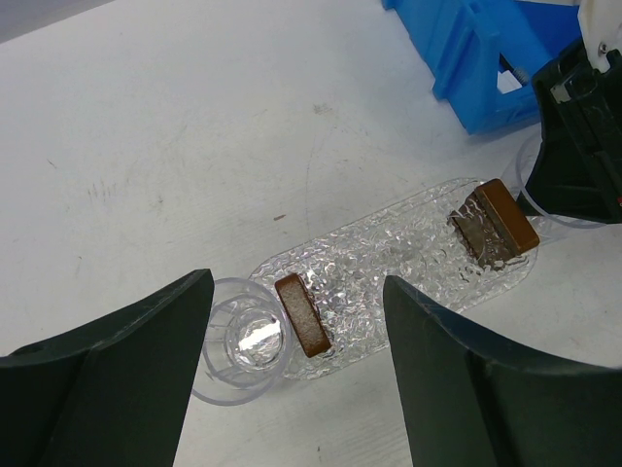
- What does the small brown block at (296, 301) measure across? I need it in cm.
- About 2.0cm across.
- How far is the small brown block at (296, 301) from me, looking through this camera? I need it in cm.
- It's 27.1cm away.
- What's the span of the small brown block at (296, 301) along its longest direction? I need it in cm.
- Around 5.8cm, longest side.
